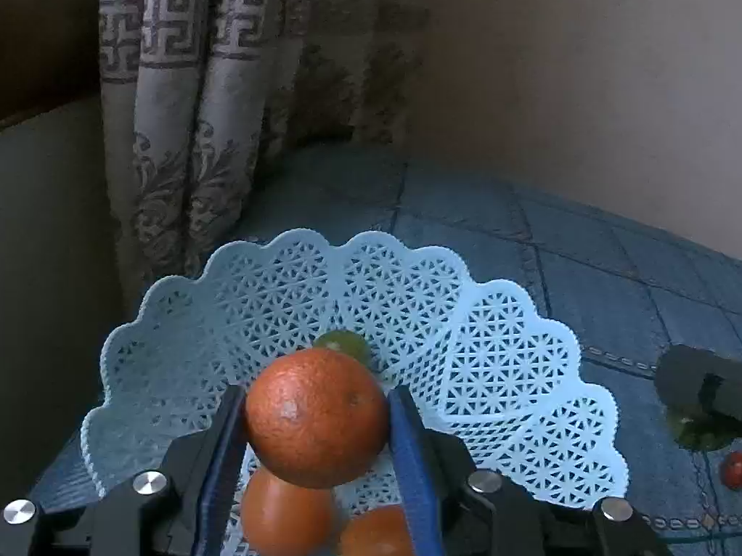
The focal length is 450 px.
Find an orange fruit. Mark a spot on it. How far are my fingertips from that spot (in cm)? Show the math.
Where the fingertips would meet: pixel (313, 403), depth ≈ 13.1 cm
Orange fruit: pixel (316, 409), depth ≈ 10.4 cm
Forward = object depth − fingertip depth = 10.4 − 13.1 = -2.7 cm
Right of the fingertips ≈ 0.1 cm
Down from the fingertips ≈ -0.6 cm
Total distance = √(forward² + right² + down²) = √((-2.7)² + 0.1² + (-0.6)²) = 2.8 cm
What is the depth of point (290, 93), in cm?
40.3
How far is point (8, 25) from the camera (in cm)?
17.1
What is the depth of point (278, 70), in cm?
37.3
